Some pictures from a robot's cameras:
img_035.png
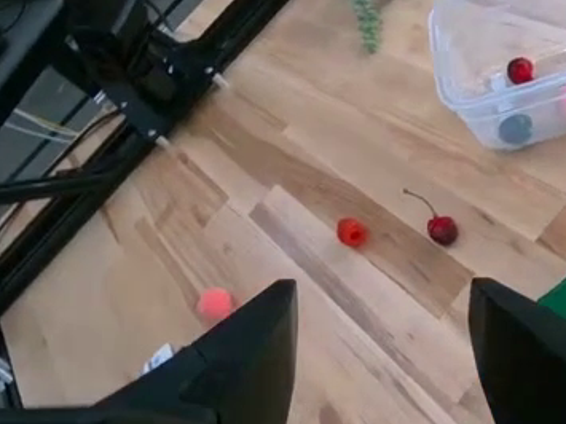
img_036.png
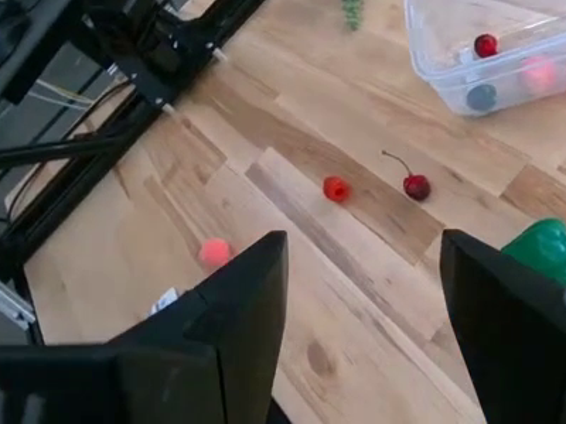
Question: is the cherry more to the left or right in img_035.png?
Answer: right

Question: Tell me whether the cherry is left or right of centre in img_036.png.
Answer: right

